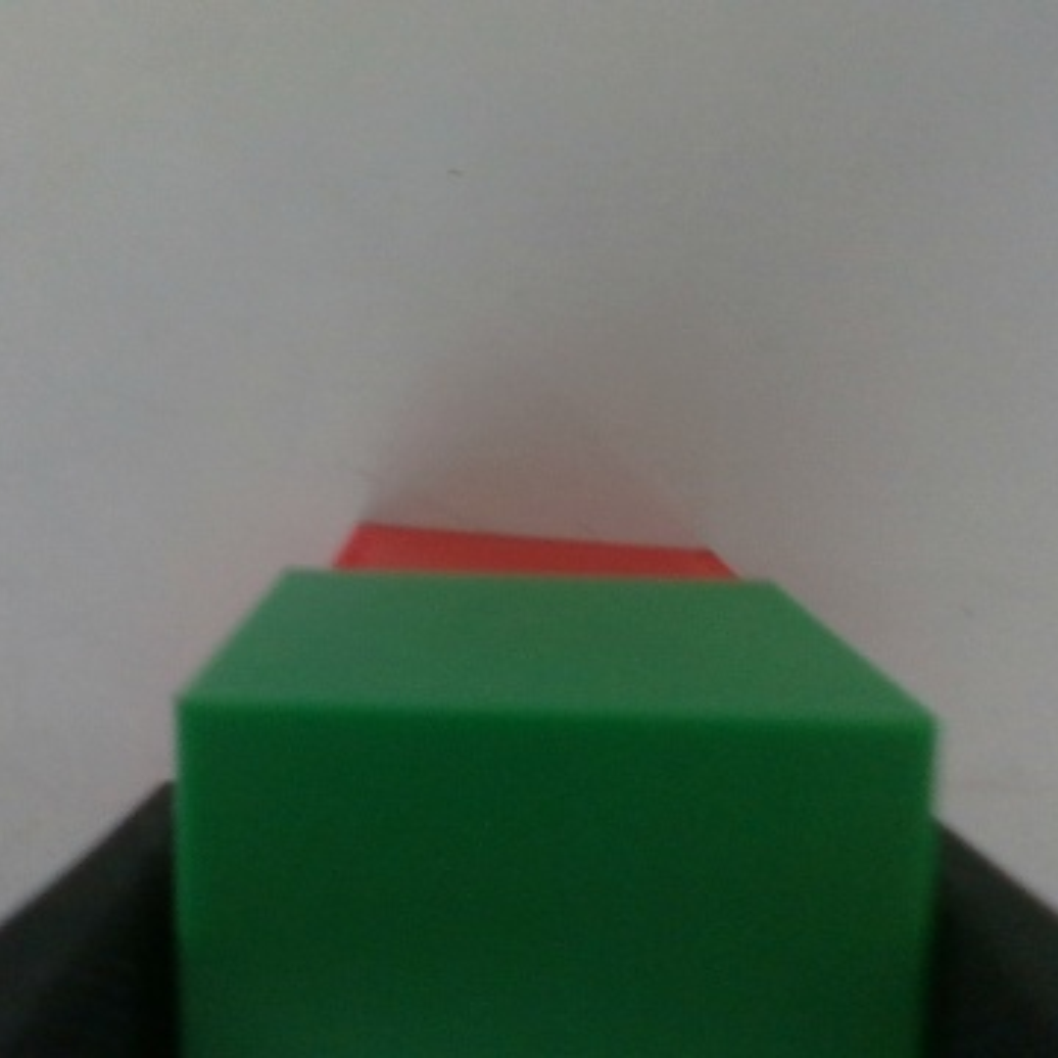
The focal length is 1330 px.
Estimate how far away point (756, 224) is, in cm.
17.7
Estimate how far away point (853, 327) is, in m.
0.18
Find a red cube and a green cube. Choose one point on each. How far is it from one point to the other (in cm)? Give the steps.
Red cube: pixel (530, 553), depth ~ 18.2 cm
Green cube: pixel (553, 856), depth ~ 9.1 cm
Difference across the image ~ 1.9 cm
Depth difference = 18.2 - 9.1 = 9.1 cm
Distance = sqrt(difference across the image**2 + depth difference**2) = sqrt(1.9**2 + 9.1**2) = 9.3 cm
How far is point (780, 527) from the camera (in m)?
0.18
